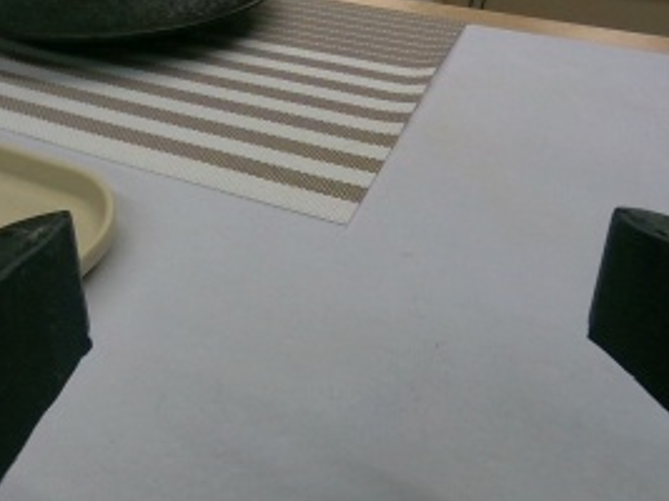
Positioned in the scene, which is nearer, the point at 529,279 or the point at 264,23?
the point at 529,279

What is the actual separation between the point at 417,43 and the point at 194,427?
0.910ft

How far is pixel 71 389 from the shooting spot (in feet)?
0.476

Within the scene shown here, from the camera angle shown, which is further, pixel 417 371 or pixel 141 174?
pixel 141 174

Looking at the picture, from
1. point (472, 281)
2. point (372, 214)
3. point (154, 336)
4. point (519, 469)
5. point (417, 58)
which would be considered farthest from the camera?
point (417, 58)

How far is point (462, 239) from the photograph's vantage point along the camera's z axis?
20.0 centimetres

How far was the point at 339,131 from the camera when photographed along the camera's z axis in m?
0.254

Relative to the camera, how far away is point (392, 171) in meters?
0.232

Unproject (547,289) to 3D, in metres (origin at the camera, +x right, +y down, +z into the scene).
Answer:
(0.069, 0.013, 0.183)

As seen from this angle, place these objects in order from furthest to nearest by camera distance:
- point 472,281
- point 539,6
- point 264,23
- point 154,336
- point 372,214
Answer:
point 539,6 > point 264,23 > point 372,214 > point 472,281 > point 154,336

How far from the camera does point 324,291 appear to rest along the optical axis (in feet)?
0.583

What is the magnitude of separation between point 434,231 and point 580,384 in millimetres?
72

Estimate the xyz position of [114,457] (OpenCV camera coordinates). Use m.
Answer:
(-0.055, 0.051, 0.132)

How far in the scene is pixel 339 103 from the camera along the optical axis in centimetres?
27.4

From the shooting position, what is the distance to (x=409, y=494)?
130 mm

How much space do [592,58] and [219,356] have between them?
0.289m

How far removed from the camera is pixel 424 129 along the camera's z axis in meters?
0.259

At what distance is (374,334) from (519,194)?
0.097 meters

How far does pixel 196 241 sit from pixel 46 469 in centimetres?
8.8

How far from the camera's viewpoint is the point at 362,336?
0.164m

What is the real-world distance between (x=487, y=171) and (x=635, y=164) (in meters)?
0.065

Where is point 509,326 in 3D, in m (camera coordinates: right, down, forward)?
(0.053, 0.023, 0.170)

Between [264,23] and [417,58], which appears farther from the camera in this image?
[264,23]
